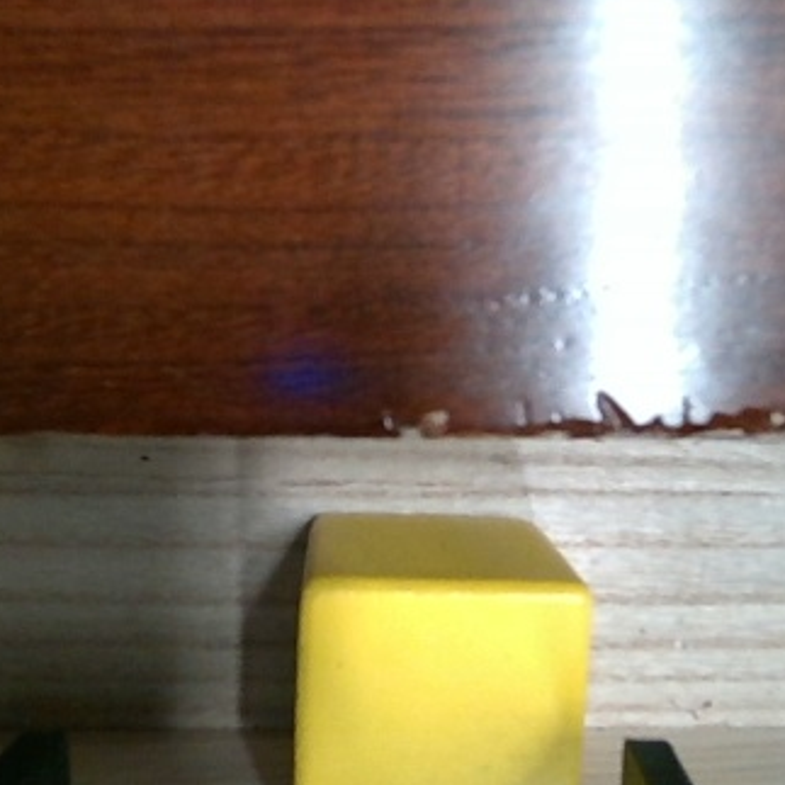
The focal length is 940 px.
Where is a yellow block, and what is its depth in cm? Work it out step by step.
Location: (445, 623)
Edge pixels: (300, 680), (584, 691)
Span in pixels = √((584 − 300)² + (691 − 680)²) = 284 px
Actual span ≈ 4.8 cm
Distance = focal length × actual span / span in pixels = 940 × 4.8 / 284 = 15.9 cm
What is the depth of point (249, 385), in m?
0.112
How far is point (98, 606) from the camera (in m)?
0.201
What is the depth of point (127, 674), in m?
0.204
